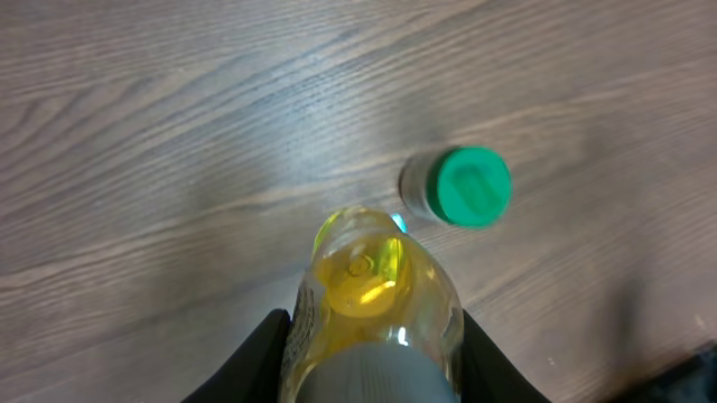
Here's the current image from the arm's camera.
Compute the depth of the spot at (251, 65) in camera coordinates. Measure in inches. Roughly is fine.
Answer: 13
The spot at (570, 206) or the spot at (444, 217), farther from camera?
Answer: spot at (570, 206)
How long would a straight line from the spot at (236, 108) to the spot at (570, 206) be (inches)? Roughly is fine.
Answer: 15
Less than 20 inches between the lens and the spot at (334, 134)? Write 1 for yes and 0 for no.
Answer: 1
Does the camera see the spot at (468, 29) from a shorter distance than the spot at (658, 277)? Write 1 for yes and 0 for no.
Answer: 1
